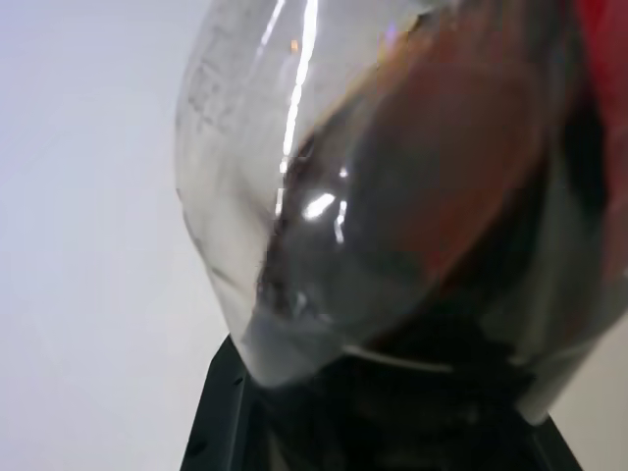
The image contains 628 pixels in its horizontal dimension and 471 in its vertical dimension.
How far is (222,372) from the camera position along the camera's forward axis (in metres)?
0.077

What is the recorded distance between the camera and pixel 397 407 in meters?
0.070

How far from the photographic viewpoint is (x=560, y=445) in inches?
2.97

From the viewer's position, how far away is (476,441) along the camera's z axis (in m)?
0.074

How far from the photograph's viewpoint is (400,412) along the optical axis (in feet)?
0.234

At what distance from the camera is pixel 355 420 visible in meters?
0.067

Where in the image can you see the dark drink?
[432, 187]

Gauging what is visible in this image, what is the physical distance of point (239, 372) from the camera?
0.241 ft

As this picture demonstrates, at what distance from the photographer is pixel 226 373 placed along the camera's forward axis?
0.250 ft
